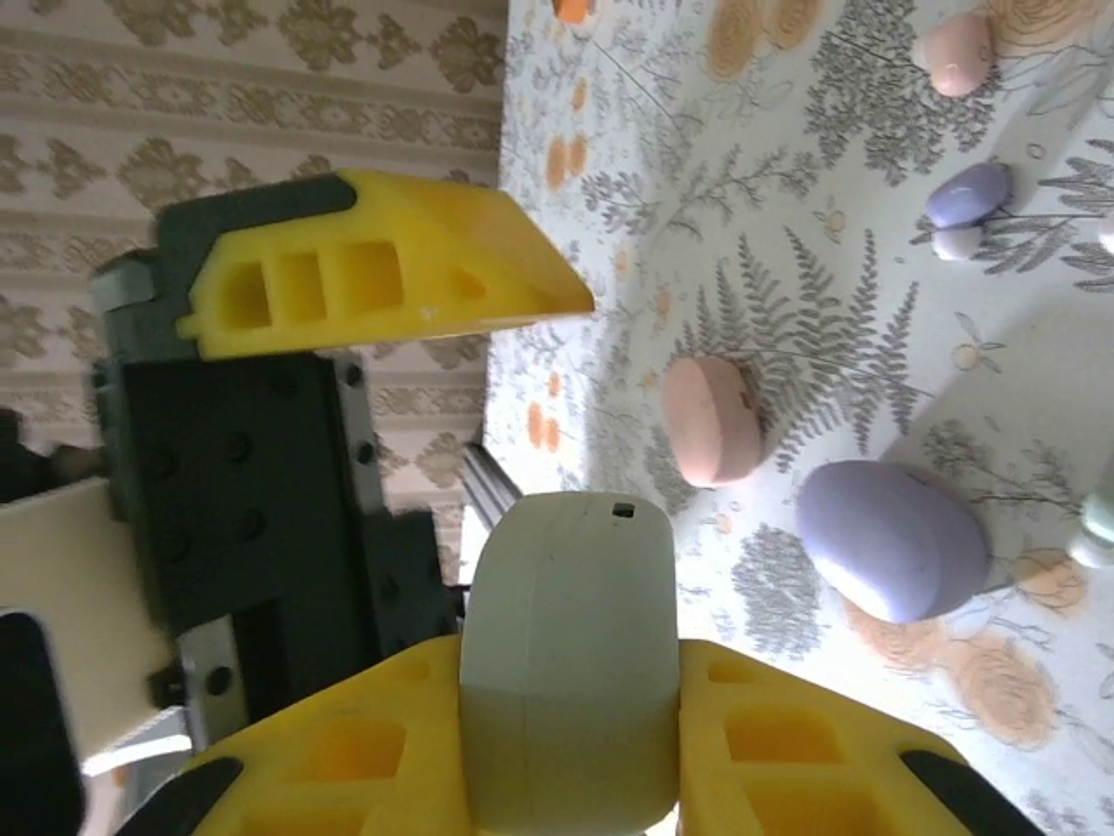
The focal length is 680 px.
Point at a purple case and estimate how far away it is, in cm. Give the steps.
Pixel: (892, 535)
Endpoints: (815, 470), (964, 601)
Size in pixels = √((964 - 815)² + (601 - 470)²) = 198 px
Real size ≈ 5.7 cm
Distance from the camera = focal length · real size / size in pixels = 680 · 5.7 / 198 = 19.6 cm
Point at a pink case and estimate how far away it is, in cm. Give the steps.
Pixel: (714, 418)
Endpoints: (695, 357), (727, 484)
Size in pixels = √((727 - 695)² + (484 - 357)²) = 131 px
Real size ≈ 5.6 cm
Distance from the camera = focal length · real size / size in pixels = 680 · 5.6 / 131 = 29.1 cm
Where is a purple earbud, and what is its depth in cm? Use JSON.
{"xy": [966, 195], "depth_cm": 18.7}
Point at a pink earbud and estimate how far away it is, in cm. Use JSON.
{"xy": [956, 53], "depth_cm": 19.0}
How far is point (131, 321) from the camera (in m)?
0.13
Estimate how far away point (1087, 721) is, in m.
0.17
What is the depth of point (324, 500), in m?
0.16
